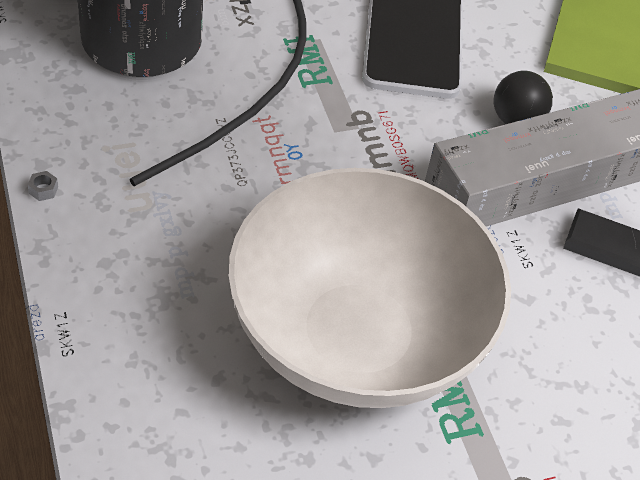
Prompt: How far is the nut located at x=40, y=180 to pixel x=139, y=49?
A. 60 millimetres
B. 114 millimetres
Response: B.

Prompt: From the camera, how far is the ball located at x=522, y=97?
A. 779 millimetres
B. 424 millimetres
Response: A.

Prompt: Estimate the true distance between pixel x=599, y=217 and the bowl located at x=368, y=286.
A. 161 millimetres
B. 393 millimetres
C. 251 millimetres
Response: A.

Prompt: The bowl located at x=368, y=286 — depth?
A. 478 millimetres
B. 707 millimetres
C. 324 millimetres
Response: B.

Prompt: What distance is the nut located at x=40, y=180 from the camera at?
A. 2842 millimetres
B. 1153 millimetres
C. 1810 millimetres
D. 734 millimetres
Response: D.

